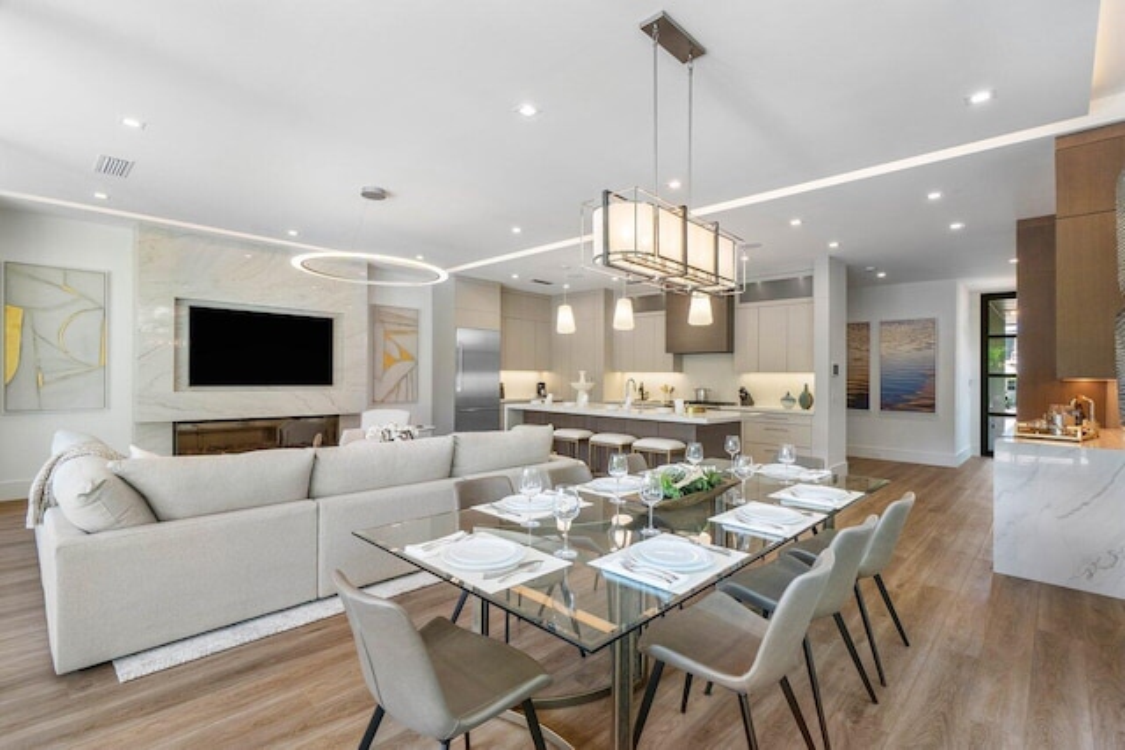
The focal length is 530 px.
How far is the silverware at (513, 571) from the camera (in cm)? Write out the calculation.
Endpoints: (484, 576), (540, 564)
Physical size ~ 18.3 cm
Apparent size = sqrt((540 - 484)**2 + (576 - 564)**2) = 57 px
Depth = focal length * physical size / apparent size = 530 * 18.3 / 57 = 170.2 cm
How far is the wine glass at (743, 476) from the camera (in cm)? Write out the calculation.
Endpoints: (744, 454), (744, 503)
Physical size ~ 26.9 cm
Apparent size = 503 - 454 = 49 px
Depth = focal length * physical size / apparent size = 530 * 26.9 / 49 = 291.0 cm
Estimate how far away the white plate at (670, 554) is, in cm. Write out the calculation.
Endpoints: (631, 545), (711, 565)
Physical size ~ 26.6 cm
Apparent size = sqrt((711 - 631)**2 + (565 - 545)**2) = 82 px
Depth = focal length * physical size / apparent size = 530 * 26.6 / 82 = 171.9 cm
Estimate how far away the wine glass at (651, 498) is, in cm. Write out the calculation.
Endpoints: (649, 471), (654, 534)
Physical size ~ 25.7 cm
Apparent size = sqrt((654 - 649)**2 + (534 - 471)**2) = 63 px
Depth = focal length * physical size / apparent size = 530 * 25.7 / 63 = 216.2 cm
